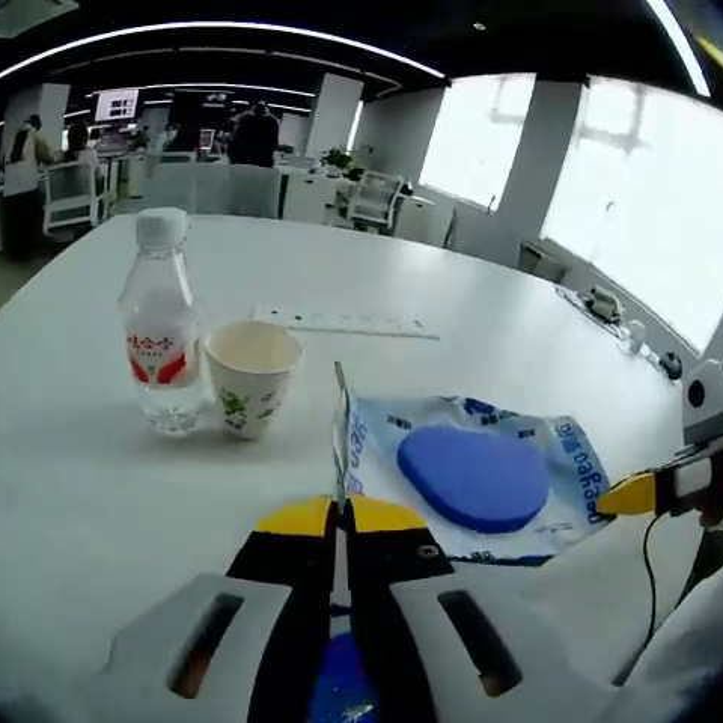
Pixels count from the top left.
Someone behind the camera is looking at the paper cup. Which way should they turn their head to see the white power strip, right or left?

Right.

Would the paper cup lead if the white power strip and the paper cup got reeled in toward the camera together?

Yes.

In image terms, which way, right or left, should the gripper shift to go from the white power strip over to the paper cup?

Left.

Consider two claims. First: the paper cup is farther from the lens than the white power strip. Second: the white power strip is farther from the lens than the paper cup. Which one is wrong, the first claim or the second claim?

The first claim.

